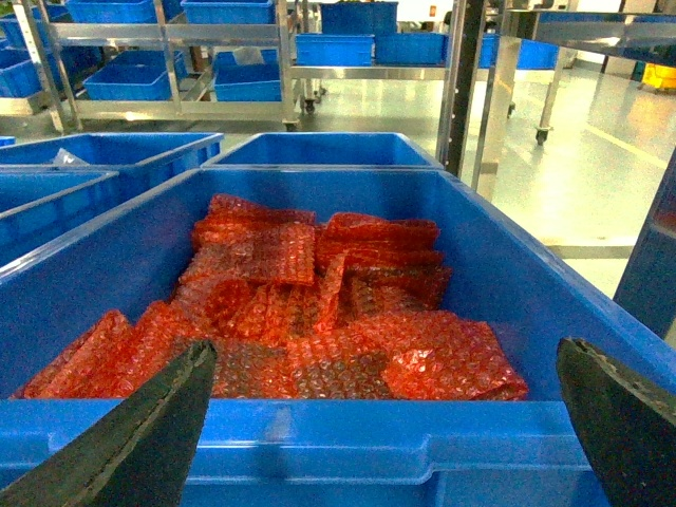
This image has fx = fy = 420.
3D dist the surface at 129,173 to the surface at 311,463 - 22.5 in
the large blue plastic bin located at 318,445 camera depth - 5.6 in
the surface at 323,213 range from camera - 23.5 in
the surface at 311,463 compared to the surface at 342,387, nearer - the surface at 311,463
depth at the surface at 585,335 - 8.8 in
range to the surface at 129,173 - 23.4 in
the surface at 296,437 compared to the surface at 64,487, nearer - the surface at 64,487
